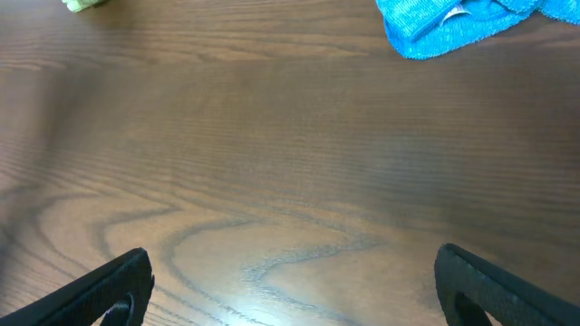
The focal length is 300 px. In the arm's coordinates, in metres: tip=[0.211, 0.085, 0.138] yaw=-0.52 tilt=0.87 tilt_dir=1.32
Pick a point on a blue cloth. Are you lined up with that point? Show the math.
Blue cloth: at (423, 39)
Going straight down, the gripper lands at: (344, 279)
Gap right in the picture ≈ 0.086 m
Gap up in the picture ≈ 0.200 m
Picture right, in the arm's axes = (cos(yaw), sin(yaw)) = (cos(-0.52), sin(-0.52)) = (0.868, -0.497)
Picture up, in the arm's axes = (-sin(yaw), cos(yaw)) = (0.497, 0.868)
Move = gap right × picture right + gap up × picture up = 0.086 × (0.868, -0.497) + 0.200 × (0.497, 0.868) = (0.174, 0.131) m
New position = tip + move = (0.211, 0.085) + (0.174, 0.131) = (0.385, 0.216) m
Distance to move = √(0.174² + 0.131²) = 0.218 m
Lined up (within 0.02 m)? 0.218 ≥ 0.02, so no
